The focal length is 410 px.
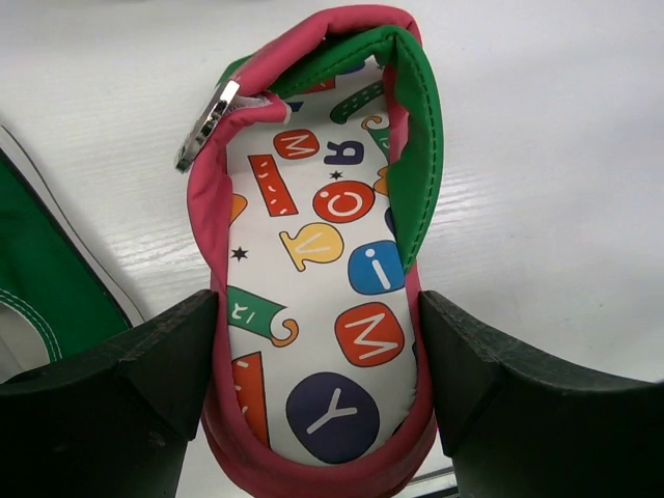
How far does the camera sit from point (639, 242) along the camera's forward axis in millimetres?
308

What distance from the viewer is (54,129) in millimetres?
259

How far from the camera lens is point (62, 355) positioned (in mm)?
195

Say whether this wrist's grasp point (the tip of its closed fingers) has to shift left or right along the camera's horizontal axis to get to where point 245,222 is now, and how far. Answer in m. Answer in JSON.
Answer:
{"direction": "left", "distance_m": 0.026}

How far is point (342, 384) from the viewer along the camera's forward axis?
126mm

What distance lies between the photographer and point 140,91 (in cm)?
26.9

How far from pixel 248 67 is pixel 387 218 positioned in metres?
0.068

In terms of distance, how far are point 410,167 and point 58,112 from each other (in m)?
0.247

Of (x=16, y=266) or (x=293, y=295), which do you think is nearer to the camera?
(x=293, y=295)

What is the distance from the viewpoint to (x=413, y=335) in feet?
0.427

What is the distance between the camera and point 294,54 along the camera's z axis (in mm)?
135

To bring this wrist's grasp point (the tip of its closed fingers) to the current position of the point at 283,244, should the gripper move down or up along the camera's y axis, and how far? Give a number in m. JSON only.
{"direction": "up", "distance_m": 0.020}

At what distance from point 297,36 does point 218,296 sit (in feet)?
0.298

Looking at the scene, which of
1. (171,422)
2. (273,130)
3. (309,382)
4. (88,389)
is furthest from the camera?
(273,130)

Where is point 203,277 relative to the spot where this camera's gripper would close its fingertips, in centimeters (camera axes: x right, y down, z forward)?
(-7.9, -0.1, 11.4)

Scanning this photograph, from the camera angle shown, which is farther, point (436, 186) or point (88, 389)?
point (436, 186)

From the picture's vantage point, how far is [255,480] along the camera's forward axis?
12.2 centimetres

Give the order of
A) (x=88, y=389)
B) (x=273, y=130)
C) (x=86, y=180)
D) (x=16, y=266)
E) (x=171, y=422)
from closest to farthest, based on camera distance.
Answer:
(x=88, y=389), (x=171, y=422), (x=273, y=130), (x=16, y=266), (x=86, y=180)

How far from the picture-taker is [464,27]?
0.307 m

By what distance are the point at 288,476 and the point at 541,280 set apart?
24.6 cm

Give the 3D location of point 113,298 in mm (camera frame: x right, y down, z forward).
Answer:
(-127, 25, 231)

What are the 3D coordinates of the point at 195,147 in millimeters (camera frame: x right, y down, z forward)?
(-44, -34, 128)

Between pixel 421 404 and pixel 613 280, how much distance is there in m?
0.256

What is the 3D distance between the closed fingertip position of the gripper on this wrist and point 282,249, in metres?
0.024

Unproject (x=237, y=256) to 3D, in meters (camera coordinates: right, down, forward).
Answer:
(-0.033, 0.001, 0.139)

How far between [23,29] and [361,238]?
0.282m

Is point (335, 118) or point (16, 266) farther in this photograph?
point (16, 266)
